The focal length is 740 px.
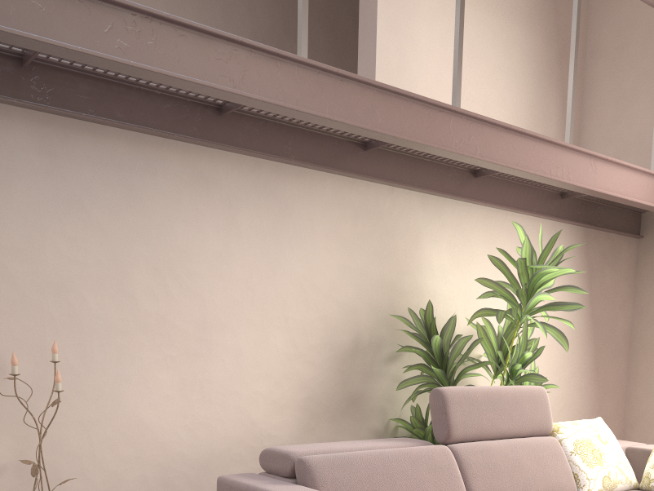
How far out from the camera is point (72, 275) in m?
3.29

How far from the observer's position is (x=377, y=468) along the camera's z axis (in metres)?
2.86

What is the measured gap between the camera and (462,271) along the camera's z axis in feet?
15.4

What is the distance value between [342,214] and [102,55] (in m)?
1.73

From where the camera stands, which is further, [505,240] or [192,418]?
[505,240]

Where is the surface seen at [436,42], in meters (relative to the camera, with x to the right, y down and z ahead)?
(0.66, -1.16, 4.84)

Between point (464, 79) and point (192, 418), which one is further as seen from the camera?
point (464, 79)

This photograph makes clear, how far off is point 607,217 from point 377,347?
2377mm

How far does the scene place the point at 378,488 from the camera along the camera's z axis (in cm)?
280

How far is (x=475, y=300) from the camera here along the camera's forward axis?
15.6 feet

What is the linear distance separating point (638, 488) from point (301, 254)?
7.24ft

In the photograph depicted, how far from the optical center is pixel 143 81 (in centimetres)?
355

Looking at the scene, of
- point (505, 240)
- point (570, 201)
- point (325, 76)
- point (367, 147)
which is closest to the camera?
point (325, 76)

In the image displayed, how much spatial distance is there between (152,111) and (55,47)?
95 cm

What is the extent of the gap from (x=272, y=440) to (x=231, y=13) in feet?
11.4

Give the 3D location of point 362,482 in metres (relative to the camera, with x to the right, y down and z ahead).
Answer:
(0.13, 0.90, 2.77)

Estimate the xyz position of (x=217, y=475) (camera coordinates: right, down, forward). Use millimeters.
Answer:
(-556, 1120, 3562)

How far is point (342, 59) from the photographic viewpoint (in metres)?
6.64

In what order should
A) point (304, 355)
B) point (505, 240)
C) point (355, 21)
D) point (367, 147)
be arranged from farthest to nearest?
point (355, 21), point (505, 240), point (367, 147), point (304, 355)

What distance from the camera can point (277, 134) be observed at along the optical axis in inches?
156

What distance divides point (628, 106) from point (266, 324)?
311cm

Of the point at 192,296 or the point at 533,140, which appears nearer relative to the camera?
the point at 192,296

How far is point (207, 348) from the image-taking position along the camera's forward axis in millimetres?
3618
